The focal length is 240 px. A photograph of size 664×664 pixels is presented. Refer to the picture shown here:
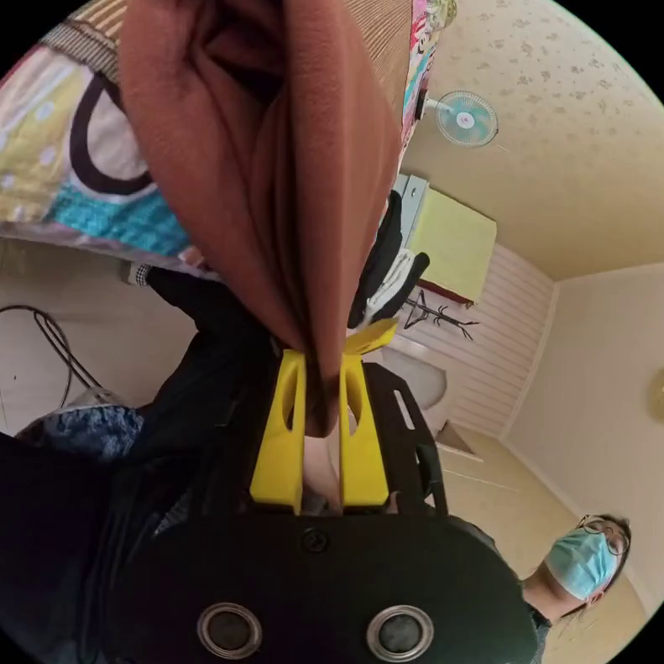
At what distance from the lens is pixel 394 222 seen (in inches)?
28.27

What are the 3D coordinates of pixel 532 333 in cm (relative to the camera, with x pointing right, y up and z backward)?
(278.5, 4.8, -261.4)

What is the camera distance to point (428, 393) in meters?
2.780

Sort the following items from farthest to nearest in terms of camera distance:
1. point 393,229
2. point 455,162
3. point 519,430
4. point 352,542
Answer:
point 519,430 → point 455,162 → point 393,229 → point 352,542

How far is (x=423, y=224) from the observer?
2.311 metres

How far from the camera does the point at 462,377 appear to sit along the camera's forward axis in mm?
2725

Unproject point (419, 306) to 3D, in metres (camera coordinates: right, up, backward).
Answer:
(0.990, 0.297, -2.599)

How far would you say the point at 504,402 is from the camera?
2.712 m

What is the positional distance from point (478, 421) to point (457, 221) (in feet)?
8.448

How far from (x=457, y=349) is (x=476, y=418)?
1.056 metres

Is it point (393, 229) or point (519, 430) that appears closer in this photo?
point (393, 229)

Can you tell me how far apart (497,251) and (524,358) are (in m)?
1.489

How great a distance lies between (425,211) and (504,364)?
7.130ft

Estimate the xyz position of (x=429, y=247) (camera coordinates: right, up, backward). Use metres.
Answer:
(1.030, 0.911, -2.335)

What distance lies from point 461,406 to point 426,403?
51.3cm

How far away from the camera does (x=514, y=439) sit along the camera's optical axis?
2551 millimetres

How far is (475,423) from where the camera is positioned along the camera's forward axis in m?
2.779

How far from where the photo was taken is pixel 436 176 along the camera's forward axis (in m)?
2.042

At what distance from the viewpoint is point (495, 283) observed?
2.582 m

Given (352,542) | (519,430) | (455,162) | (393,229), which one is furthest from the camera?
(519,430)

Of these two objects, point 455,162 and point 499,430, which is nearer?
point 455,162

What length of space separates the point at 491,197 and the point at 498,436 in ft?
10.150
